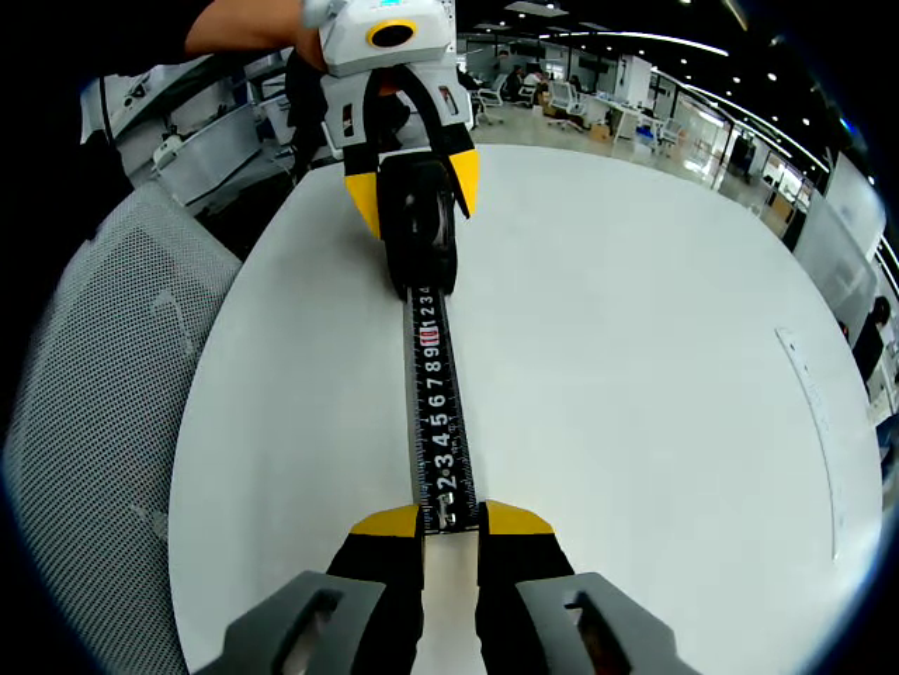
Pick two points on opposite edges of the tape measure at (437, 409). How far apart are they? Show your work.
Actual size ≈ 2.4 cm
Edge pixels: (411, 413), (461, 406)
Apparent size = sqrt((461 - 411)^2 + (413 - 406)^2) = 50 px
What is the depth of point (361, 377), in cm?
16.2
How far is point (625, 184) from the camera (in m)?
0.321
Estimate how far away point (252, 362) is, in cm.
17.1
